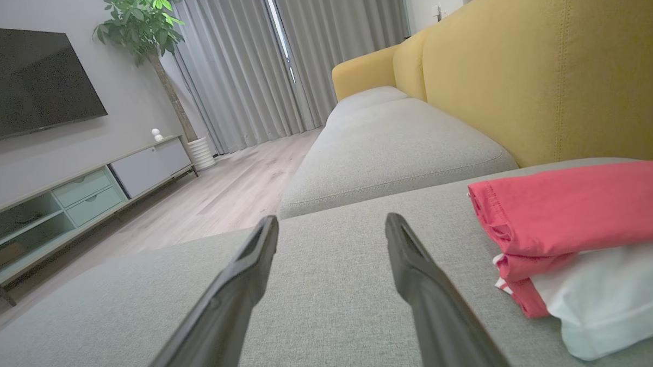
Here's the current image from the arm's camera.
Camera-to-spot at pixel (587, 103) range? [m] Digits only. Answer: 0.438
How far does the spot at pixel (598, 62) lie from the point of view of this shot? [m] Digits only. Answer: 0.412
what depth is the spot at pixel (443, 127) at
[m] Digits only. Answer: 0.753
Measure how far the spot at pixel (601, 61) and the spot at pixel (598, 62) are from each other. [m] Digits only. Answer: 0.005
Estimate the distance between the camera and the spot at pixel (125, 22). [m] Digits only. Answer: 2.654
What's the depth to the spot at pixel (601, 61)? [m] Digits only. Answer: 0.410
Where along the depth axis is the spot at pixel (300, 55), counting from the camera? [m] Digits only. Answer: 3.470
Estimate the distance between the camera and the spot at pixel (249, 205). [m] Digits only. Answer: 1.688
